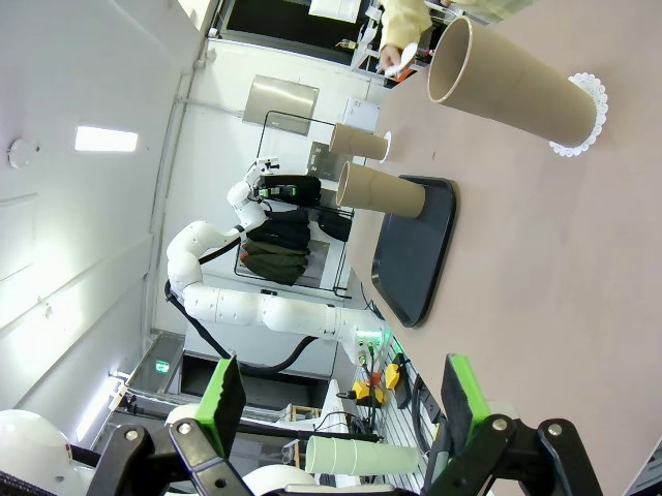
point (x=287, y=154) z-depth: 13.9 feet.
point (x=393, y=351) z-depth: 3.5 feet.
point (x=157, y=225) z-depth: 13.3 feet.
point (x=118, y=157) z-depth: 9.2 feet.
point (x=294, y=135) z-depth: 13.8 feet.
